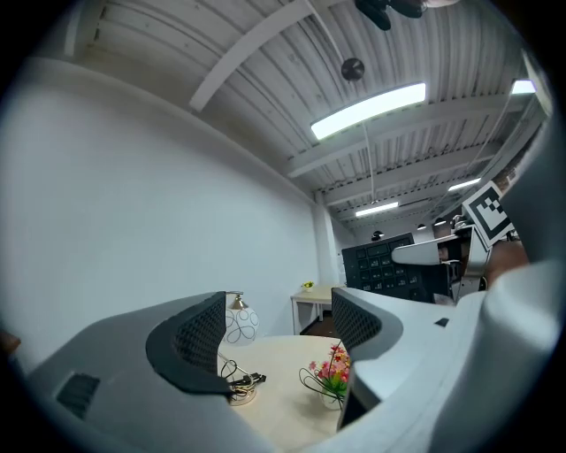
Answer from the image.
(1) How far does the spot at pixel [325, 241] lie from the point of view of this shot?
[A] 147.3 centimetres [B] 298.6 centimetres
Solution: [B]
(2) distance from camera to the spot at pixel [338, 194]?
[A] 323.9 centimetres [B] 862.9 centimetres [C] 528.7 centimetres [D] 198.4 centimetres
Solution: [A]
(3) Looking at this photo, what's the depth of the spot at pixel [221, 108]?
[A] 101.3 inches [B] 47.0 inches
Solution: [B]
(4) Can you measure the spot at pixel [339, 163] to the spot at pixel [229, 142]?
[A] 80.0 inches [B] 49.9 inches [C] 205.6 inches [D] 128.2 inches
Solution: [A]
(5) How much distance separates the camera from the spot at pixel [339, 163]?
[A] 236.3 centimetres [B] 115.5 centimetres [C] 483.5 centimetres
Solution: [A]
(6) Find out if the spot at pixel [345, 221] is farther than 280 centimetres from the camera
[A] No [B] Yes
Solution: [B]
